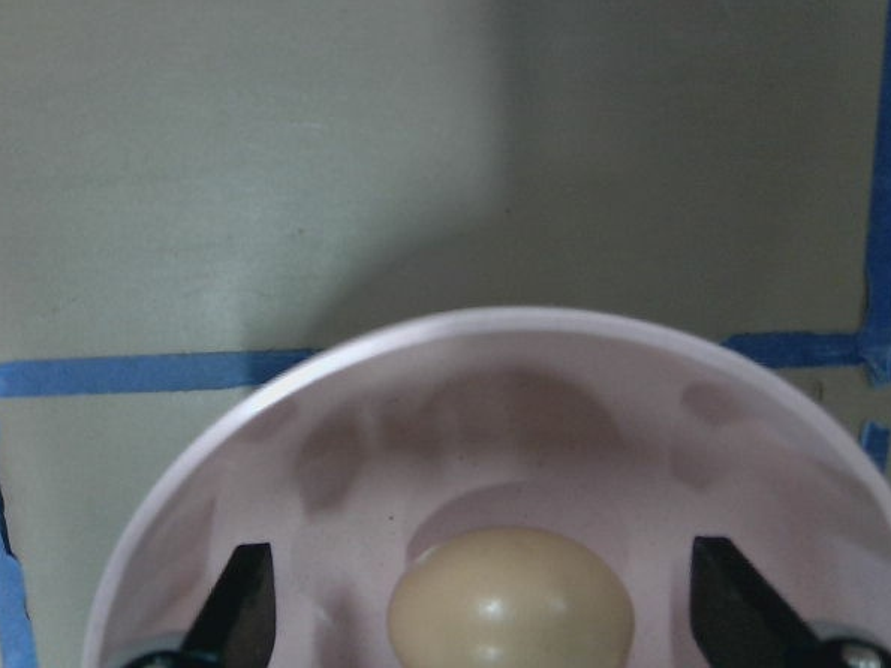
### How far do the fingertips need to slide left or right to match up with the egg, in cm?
Right by 0.4 cm

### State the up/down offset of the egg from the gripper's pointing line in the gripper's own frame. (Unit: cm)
Down by 0.5 cm

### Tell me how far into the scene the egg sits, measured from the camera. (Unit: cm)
15.3 cm

